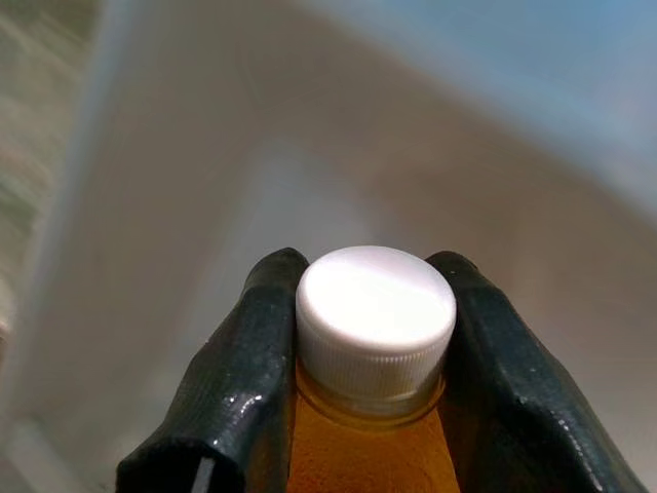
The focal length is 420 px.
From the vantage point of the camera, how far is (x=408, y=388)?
65mm

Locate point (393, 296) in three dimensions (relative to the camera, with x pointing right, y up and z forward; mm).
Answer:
(11, -9, 70)

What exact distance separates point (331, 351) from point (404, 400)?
15mm

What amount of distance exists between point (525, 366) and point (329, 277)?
0.109 feet

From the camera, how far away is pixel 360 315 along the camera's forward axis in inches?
2.60

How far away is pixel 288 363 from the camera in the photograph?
0.060 metres

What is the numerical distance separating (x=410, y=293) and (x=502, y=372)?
0.75 inches

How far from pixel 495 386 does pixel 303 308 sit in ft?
0.100

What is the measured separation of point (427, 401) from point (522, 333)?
1.9cm

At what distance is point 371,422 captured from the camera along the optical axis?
0.224ft

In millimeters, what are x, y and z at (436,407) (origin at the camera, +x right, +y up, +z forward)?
(18, -28, 70)

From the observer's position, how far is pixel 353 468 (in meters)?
0.075

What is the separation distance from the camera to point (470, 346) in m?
0.062

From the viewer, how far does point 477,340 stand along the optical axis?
0.062 m

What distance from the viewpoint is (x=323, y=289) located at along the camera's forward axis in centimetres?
7.1

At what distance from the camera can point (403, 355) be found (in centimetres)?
6.2

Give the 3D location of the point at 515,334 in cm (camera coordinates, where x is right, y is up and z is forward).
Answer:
(2.8, -1.4, 6.3)
